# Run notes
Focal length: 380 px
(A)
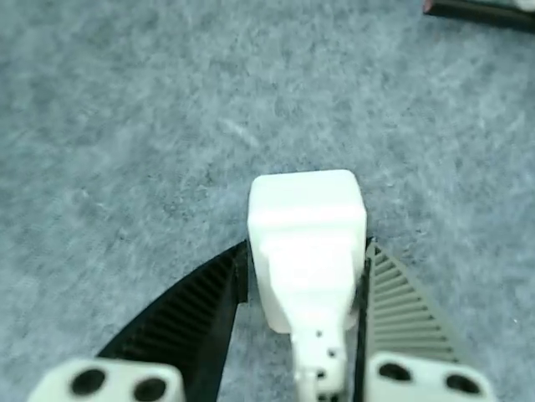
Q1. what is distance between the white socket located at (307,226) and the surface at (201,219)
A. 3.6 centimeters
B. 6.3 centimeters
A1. A

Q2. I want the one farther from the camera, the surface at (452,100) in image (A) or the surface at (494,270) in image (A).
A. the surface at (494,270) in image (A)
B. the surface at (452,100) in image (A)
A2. A

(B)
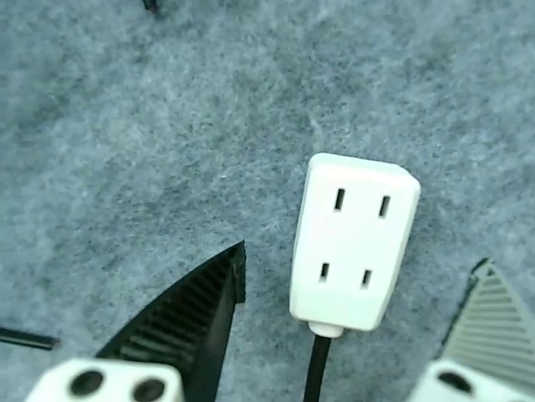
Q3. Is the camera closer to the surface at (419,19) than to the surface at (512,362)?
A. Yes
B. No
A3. B

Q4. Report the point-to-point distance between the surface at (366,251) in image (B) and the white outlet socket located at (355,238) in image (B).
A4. 0.5 centimeters

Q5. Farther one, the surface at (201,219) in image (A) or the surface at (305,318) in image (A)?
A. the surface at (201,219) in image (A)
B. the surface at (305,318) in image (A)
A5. A

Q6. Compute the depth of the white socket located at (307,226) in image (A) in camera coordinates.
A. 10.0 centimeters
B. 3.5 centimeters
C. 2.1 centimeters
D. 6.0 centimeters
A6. A

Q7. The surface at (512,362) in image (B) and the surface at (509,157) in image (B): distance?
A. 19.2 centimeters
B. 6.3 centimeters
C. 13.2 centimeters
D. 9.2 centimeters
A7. B

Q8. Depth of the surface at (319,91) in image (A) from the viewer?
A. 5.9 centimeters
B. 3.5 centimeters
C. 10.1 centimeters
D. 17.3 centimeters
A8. C

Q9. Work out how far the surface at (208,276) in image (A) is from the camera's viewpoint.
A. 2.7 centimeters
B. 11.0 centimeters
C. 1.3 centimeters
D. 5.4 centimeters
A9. B

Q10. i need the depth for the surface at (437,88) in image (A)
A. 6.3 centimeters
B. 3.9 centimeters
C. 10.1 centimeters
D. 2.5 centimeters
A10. C

